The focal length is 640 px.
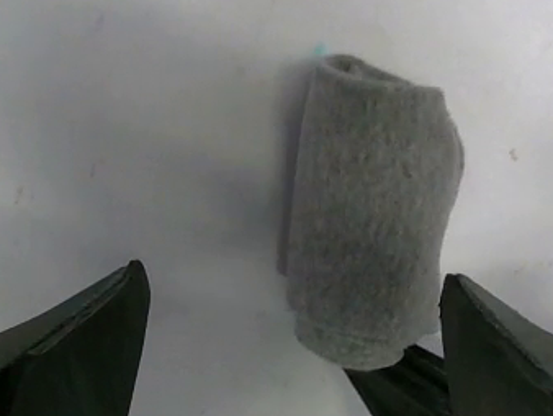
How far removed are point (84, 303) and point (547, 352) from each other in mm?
80

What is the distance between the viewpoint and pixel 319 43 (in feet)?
0.69

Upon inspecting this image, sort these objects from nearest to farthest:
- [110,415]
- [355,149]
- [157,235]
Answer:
[110,415] → [355,149] → [157,235]

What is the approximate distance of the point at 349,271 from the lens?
0.617ft

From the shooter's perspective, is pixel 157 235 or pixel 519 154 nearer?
pixel 157 235

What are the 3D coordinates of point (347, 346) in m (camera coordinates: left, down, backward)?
(-0.022, 0.042, -0.193)

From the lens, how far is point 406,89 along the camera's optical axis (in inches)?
6.97

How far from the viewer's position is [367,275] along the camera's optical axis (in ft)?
0.61

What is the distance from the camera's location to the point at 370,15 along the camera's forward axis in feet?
0.71

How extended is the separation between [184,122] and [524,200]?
15.7 centimetres

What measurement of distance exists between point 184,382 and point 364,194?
96 millimetres

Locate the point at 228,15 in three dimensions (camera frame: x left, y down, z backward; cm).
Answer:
(1.4, -5.8, -19.5)

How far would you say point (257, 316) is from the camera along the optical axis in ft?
0.76

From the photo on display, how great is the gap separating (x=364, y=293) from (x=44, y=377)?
110 mm

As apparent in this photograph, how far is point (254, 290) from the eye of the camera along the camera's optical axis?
0.743ft

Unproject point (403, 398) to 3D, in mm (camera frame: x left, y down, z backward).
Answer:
(-42, 63, -210)

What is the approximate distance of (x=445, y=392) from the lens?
20.4cm

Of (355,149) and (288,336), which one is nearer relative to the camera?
(355,149)

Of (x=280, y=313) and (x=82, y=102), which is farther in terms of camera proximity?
(x=280, y=313)

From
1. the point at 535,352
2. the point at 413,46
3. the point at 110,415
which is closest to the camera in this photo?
the point at 535,352

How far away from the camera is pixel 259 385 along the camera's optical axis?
24.0cm
